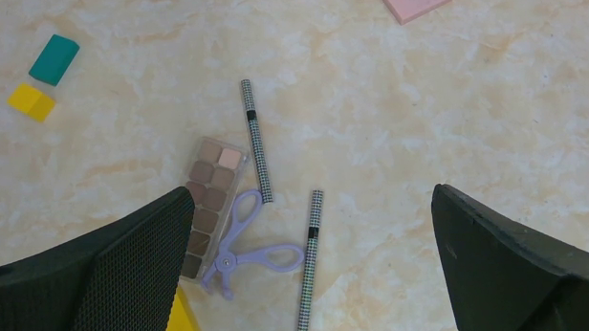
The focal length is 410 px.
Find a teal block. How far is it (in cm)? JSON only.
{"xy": [53, 62], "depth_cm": 41.7}
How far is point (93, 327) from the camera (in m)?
0.081
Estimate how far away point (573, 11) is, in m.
0.475
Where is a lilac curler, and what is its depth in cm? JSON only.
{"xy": [228, 260], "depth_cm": 36.7}
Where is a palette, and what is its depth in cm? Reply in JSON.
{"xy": [213, 172], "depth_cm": 40.0}
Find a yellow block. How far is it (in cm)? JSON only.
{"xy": [27, 99], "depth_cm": 39.1}
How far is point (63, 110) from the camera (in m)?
0.415
